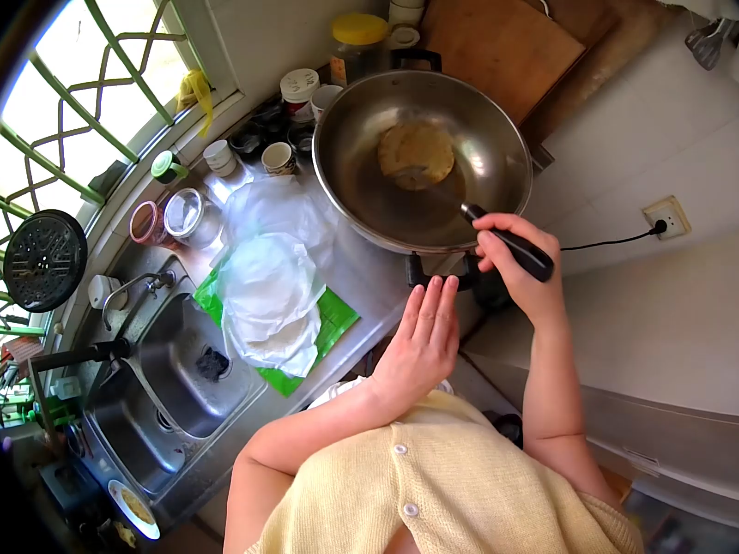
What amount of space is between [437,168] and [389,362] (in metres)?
0.378

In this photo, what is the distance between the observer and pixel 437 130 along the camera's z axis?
505mm

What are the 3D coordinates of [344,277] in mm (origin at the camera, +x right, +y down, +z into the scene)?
(-49, 0, 569)

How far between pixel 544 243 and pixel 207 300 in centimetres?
59.1

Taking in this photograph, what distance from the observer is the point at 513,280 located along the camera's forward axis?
24.6 cm

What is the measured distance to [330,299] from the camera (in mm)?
545

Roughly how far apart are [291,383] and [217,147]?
52.4 cm

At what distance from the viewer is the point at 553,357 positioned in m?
0.253

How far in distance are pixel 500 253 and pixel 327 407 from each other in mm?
250

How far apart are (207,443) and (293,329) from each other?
1.235 feet

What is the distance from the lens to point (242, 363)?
0.695 metres

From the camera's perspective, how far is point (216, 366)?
2.302 feet

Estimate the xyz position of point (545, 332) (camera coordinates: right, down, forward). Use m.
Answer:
(0.183, 0.059, 0.253)

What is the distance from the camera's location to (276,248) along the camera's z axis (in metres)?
0.531

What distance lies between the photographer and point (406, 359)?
28.9 centimetres

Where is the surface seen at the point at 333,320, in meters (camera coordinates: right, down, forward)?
(-0.070, 0.085, 0.545)

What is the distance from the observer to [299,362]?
52.3 centimetres
